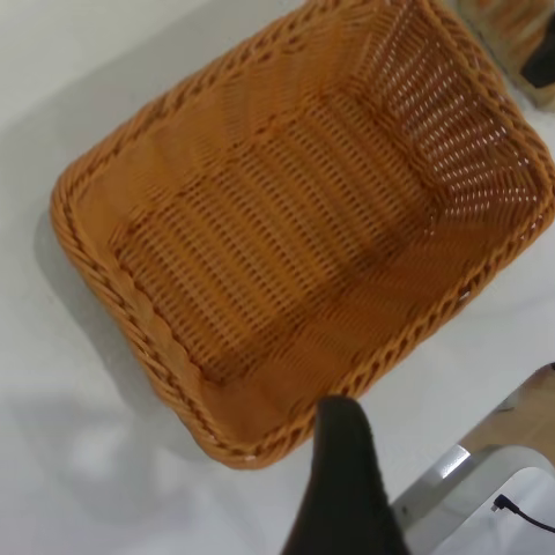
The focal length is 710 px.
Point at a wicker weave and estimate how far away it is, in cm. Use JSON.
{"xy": [286, 222], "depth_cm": 49.9}
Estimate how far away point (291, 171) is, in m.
0.507
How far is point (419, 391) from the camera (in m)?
0.523
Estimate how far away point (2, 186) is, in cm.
46.6
